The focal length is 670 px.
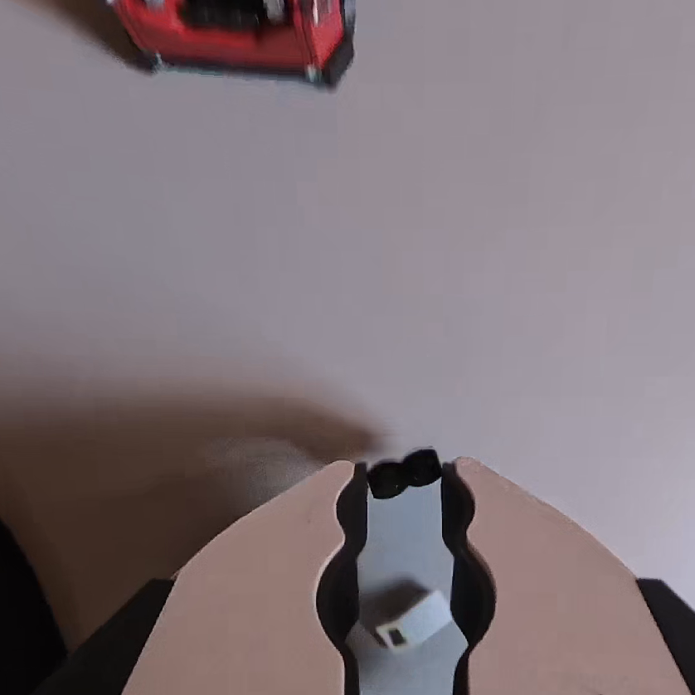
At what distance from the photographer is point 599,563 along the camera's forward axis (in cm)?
9.1

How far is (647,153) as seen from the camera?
16.8cm

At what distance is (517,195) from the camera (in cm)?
16.9

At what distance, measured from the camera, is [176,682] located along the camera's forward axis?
7.4cm

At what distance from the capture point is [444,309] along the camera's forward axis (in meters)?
0.167

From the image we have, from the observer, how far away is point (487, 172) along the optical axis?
0.560 ft

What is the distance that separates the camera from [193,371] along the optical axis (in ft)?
0.557

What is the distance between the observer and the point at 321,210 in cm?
17.3
